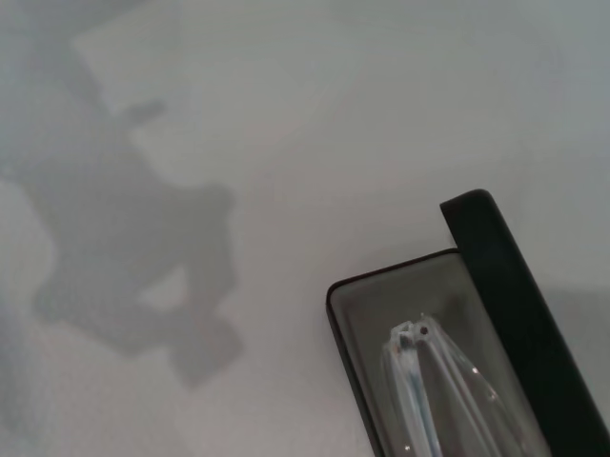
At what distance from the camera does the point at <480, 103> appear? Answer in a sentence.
Judging by eye, the point at <480, 103> is 30.3 centimeters from the camera.
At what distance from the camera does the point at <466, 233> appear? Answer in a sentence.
Judging by eye, the point at <466, 233> is 19.0 centimeters from the camera.
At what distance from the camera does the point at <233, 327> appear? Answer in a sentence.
Judging by eye, the point at <233, 327> is 24.7 centimeters from the camera.
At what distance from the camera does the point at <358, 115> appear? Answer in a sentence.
Judging by eye, the point at <358, 115> is 29.7 centimeters from the camera.
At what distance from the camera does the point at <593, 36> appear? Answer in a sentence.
Judging by eye, the point at <593, 36> is 32.7 centimeters from the camera.
